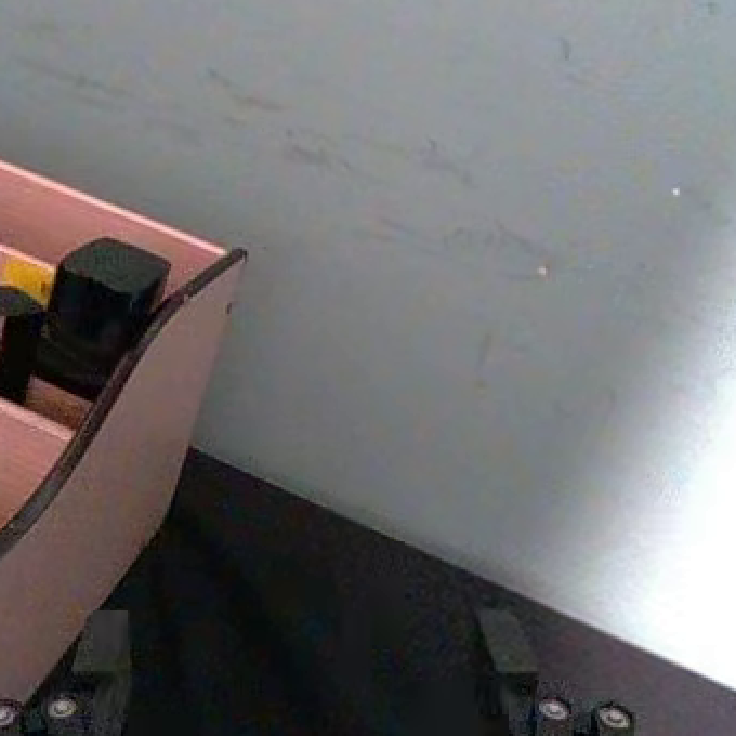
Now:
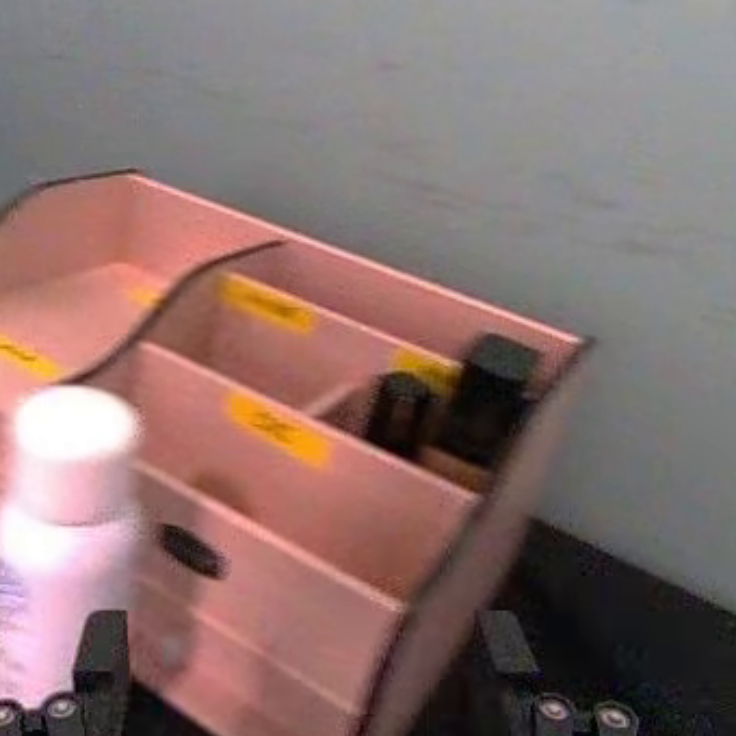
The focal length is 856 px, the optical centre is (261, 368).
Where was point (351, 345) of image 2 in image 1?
out of view
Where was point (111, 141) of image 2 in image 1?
out of view
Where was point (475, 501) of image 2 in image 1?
[74, 440]
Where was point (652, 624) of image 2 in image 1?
[317, 562]
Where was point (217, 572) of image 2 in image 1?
out of view
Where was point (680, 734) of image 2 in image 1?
[332, 680]
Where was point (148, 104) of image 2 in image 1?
out of view
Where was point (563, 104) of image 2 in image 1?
out of view
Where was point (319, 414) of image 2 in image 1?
out of view
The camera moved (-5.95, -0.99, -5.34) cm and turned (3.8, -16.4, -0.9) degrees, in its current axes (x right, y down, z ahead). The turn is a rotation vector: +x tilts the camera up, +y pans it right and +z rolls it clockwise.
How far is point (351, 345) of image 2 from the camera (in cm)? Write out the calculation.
In image 1: out of view, so can't triangulate
Depth ~ 38.5 cm
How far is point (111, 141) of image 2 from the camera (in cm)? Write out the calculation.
In image 1: out of view, so can't triangulate
Depth ~ 61.1 cm
